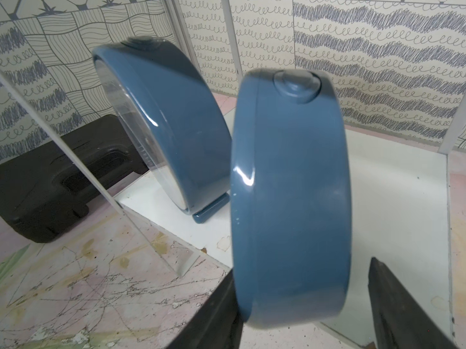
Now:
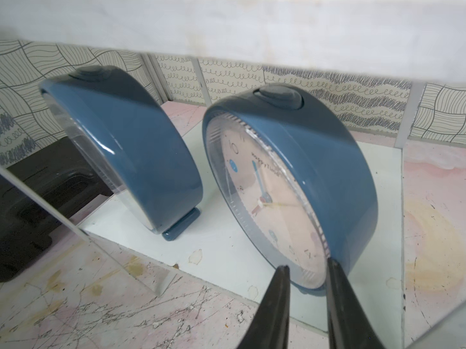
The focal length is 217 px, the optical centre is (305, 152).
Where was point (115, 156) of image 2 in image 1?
[159, 128]
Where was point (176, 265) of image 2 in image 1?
[204, 249]
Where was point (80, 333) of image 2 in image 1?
[106, 301]
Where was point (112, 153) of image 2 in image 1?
[156, 125]
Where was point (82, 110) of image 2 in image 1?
[132, 77]
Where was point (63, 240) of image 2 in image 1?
[98, 210]
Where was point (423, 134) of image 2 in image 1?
[461, 144]
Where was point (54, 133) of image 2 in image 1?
[98, 111]
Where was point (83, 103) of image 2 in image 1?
[132, 70]
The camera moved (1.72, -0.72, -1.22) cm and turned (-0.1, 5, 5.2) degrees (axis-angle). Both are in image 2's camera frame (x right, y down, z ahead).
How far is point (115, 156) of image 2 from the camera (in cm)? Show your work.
Match in image 1: (159, 128)
Lens distortion: small
Corrected for the turn = (159, 128) rotated by (0.1, -5, -5.2) degrees = (128, 141)
Disparity in y = 141 - 156 = -15 px
Pixels from centre = 141 - 152 = -11 px
Depth = (focal length * move down - pixels from centre * move ahead) / disparity = (217 * (-0.72) - (-11) * (-1.22)) / (-15) = (-156.24 - 13.42) / (-15) = -169.66 / (-15) = 11.3 cm
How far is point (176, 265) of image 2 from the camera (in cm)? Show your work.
Match in image 1: (204, 249)
Lens distortion: small, but non-square pixels can throw off triangulation
Estimated depth ≈ 17.3 cm
